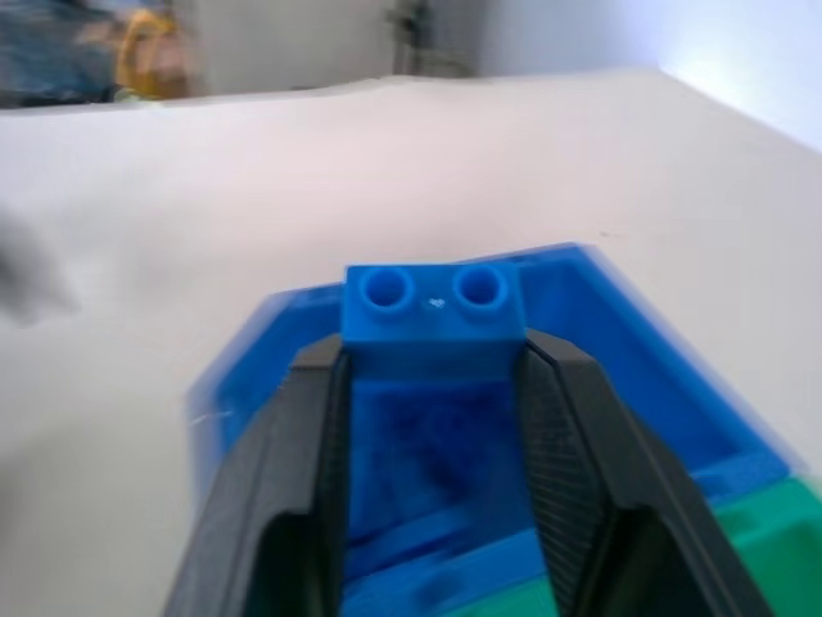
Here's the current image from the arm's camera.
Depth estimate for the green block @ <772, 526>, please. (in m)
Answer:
0.147m
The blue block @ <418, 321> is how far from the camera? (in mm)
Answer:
90mm
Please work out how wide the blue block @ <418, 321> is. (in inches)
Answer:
1.3in
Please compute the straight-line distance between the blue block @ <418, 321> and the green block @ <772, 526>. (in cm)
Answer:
13.4cm
